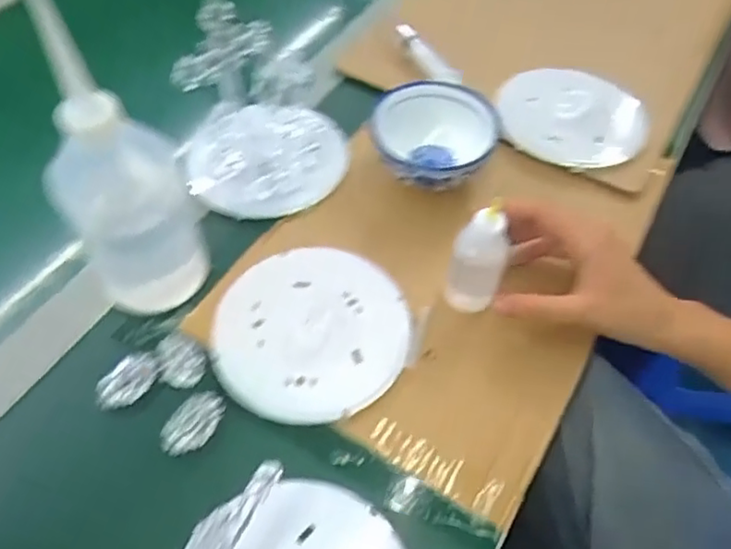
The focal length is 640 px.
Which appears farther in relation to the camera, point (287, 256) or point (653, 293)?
point (287, 256)

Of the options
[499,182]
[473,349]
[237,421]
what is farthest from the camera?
[499,182]

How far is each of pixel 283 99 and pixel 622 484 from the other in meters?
0.422

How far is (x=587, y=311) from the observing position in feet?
1.323

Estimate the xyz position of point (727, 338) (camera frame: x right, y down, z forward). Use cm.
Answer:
(23.1, 4.1, 40.3)

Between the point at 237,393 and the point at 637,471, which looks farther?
the point at 637,471

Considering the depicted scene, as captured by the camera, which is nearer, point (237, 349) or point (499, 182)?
point (237, 349)

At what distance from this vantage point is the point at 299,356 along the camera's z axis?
0.419m

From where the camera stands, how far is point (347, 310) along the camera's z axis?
1.440 ft

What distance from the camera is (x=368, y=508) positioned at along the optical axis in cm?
36.9

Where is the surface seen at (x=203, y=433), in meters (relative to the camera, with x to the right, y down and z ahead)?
(-0.098, 0.096, 0.389)

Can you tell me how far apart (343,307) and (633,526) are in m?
0.288

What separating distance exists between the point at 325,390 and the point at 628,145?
13.02 inches

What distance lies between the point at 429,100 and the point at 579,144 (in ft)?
0.446

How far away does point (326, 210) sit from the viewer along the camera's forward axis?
1.596ft

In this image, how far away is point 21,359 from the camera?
46.2 cm

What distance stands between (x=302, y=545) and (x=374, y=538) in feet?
0.132

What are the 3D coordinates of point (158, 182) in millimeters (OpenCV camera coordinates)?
(-130, -58, 399)

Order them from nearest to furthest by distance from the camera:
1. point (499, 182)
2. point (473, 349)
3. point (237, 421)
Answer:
point (237, 421) < point (473, 349) < point (499, 182)

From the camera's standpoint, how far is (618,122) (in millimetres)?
513

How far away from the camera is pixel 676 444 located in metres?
0.538

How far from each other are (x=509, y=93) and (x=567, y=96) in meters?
0.051

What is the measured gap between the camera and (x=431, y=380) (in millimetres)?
418
